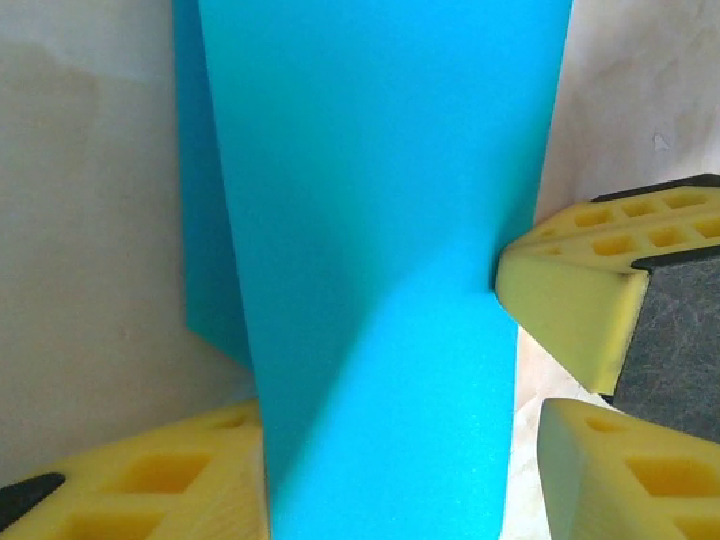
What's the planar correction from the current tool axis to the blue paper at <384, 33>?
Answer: 0.7 centimetres left, 6.1 centimetres up
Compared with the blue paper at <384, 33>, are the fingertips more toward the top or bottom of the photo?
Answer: bottom
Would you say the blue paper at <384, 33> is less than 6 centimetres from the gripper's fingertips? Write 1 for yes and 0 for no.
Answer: 0
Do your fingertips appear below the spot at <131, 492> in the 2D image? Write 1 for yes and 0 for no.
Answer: 0
